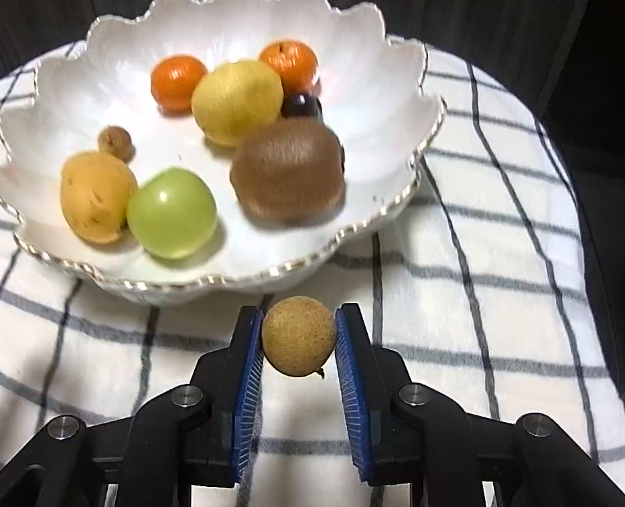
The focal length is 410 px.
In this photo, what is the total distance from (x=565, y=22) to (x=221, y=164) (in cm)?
74.9

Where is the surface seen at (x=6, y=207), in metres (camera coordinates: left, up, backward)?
(0.165, 0.020, -0.178)

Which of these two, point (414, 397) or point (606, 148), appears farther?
point (606, 148)

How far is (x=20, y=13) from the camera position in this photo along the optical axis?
67.7 centimetres

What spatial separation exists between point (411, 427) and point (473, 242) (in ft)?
0.637

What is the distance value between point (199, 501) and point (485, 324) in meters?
0.175

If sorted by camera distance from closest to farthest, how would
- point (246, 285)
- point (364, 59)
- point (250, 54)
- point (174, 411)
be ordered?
point (174, 411) < point (246, 285) < point (364, 59) < point (250, 54)

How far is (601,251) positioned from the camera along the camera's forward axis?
0.556 m

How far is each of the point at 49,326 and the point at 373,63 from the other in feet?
0.913

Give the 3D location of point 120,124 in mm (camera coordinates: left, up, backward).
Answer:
(150, 99, -287)

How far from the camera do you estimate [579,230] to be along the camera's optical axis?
0.829 feet

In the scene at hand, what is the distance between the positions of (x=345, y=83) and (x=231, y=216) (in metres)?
0.136

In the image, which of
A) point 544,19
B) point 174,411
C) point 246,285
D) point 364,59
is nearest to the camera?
point 174,411

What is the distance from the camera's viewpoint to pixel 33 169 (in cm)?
22.0

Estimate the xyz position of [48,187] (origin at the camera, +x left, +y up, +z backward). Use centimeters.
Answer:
(17.1, 3.9, -22.6)

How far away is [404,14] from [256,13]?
484mm

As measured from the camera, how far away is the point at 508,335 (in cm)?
21.2

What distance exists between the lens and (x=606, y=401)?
0.612ft

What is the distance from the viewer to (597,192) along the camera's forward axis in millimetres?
623

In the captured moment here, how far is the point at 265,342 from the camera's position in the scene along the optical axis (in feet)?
0.378

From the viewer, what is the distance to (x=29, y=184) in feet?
0.689

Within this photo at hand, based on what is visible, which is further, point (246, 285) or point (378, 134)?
point (378, 134)

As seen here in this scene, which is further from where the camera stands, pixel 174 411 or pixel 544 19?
pixel 544 19
